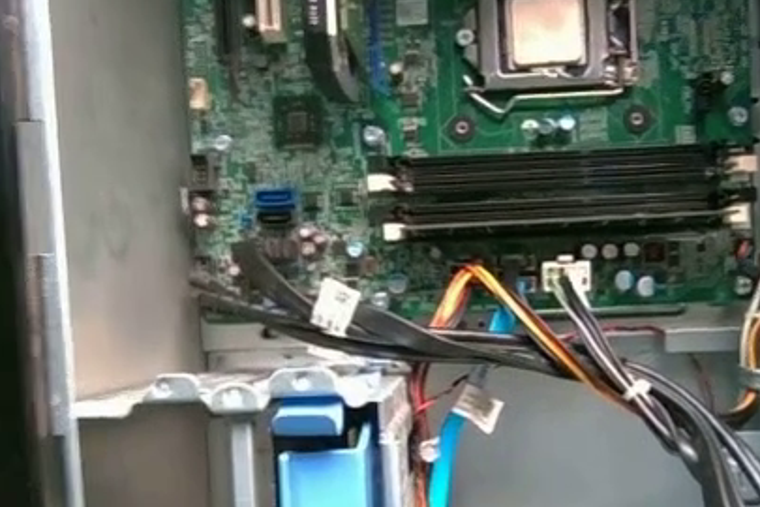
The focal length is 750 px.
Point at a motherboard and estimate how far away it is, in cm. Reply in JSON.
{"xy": [440, 79], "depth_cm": 32.0}
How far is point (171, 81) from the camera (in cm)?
31.4
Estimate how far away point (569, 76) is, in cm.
31.3
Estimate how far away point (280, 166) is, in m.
0.325
